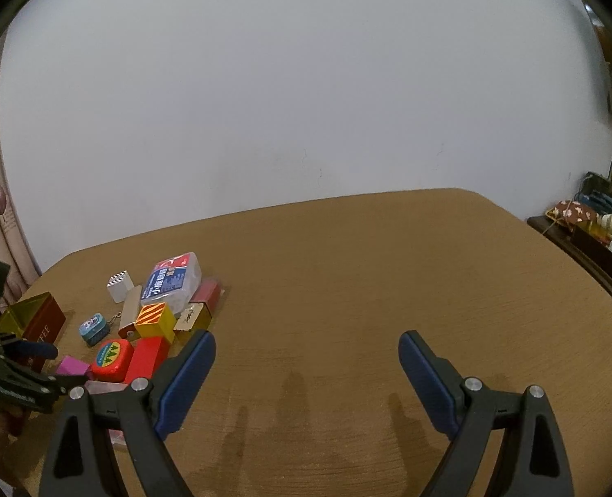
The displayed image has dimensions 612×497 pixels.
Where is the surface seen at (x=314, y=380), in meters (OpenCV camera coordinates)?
(0.007, 0.104, 0.181)

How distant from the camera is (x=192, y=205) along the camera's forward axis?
1.846 feet

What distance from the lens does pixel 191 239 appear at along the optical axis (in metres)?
0.440

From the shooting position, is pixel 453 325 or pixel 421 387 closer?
pixel 421 387

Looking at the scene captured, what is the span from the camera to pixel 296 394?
0.172m

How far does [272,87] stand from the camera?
444 mm

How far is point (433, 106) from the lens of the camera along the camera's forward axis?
455 millimetres

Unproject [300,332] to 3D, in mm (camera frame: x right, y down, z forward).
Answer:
(-5, 79, 228)

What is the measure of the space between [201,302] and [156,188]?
1.429 feet

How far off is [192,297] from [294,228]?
21.0 cm

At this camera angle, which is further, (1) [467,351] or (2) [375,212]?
(2) [375,212]

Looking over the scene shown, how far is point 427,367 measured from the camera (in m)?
0.079

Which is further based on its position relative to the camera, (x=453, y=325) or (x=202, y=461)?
(x=453, y=325)

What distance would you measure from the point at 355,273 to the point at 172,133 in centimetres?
49.9

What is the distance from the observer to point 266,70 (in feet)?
1.392

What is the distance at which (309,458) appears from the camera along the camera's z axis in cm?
12.4

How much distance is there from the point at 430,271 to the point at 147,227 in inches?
25.82
